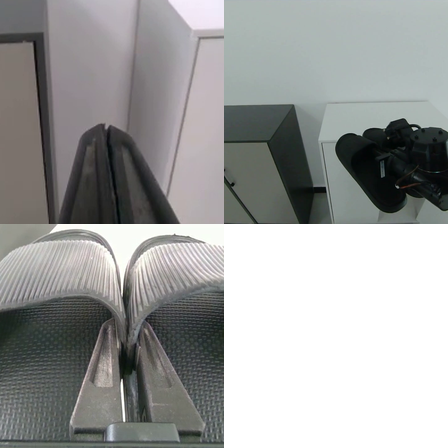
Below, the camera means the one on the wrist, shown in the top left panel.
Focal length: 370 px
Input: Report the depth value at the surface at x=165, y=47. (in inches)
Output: Depth: 21.2 in.
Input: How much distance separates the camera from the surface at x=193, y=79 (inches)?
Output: About 18.2 in.
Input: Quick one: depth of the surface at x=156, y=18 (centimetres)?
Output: Somewhere near 58.1 cm.
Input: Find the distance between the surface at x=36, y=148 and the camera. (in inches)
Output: Around 18.9 in.
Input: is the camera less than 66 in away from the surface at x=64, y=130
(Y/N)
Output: Y
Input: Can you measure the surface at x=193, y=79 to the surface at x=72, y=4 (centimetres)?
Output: It's about 30.0 cm.
